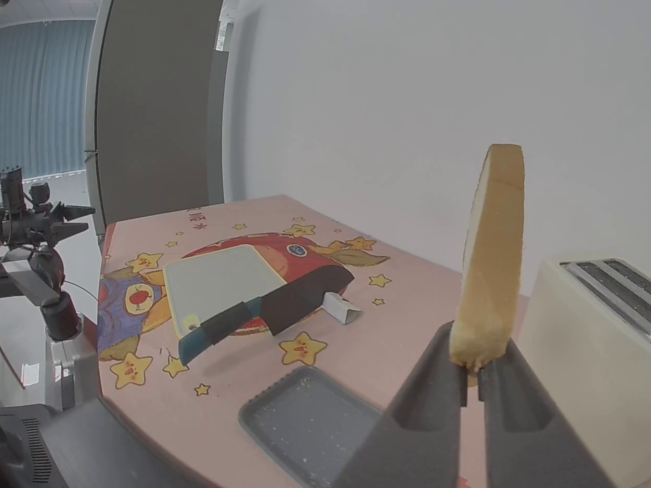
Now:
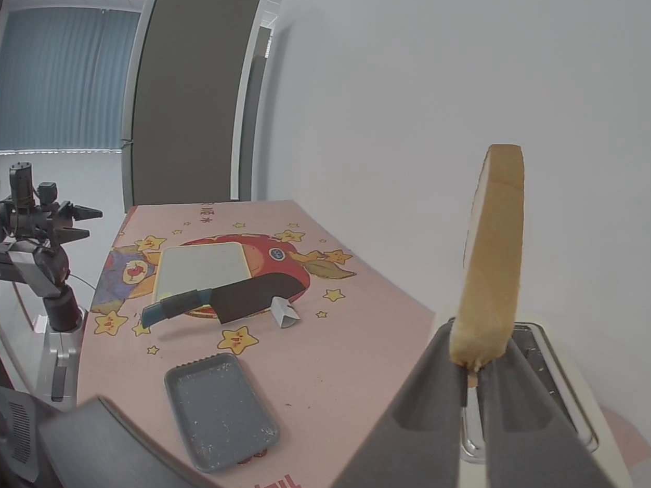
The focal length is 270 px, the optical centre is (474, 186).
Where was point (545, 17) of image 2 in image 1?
[578, 0]
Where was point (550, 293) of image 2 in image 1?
[603, 239]
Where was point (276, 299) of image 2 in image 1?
[328, 295]
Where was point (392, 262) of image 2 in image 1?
[427, 239]
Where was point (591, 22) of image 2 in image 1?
[620, 6]
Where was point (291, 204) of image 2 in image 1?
[284, 199]
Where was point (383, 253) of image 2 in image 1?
[416, 232]
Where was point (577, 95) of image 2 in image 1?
[613, 68]
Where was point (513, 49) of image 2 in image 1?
[548, 26]
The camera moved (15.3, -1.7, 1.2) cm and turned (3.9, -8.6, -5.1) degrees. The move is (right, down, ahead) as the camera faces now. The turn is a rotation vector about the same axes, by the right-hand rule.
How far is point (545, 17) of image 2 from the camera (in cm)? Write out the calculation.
In image 1: (578, 0)
Lens distortion: too large to triangulate
Depth by eye ~ 36.4 cm
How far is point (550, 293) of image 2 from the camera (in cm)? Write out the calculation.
In image 1: (603, 239)
Lens distortion: too large to triangulate
Depth by eye ~ 35.9 cm
